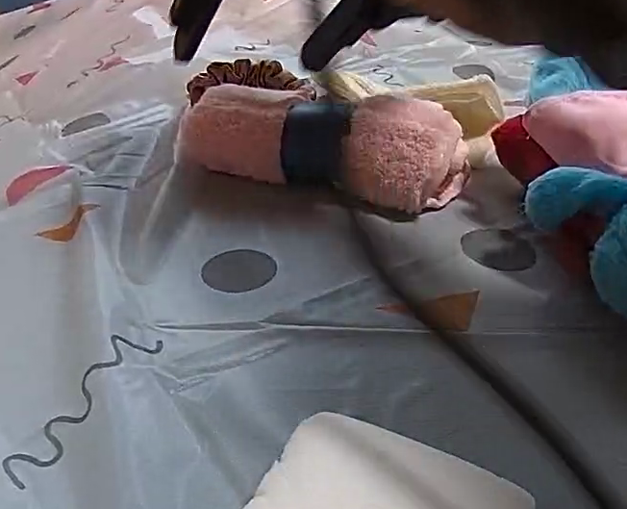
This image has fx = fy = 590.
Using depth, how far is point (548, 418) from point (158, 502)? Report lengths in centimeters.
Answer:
10.9 cm or so.
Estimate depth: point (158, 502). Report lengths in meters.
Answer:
I'd say 0.131 m.
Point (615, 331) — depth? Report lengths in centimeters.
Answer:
That's 18.6 cm.
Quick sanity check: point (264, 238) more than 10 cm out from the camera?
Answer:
yes
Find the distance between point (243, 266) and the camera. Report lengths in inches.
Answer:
About 8.6 in from the camera.
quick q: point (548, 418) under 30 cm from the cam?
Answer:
yes
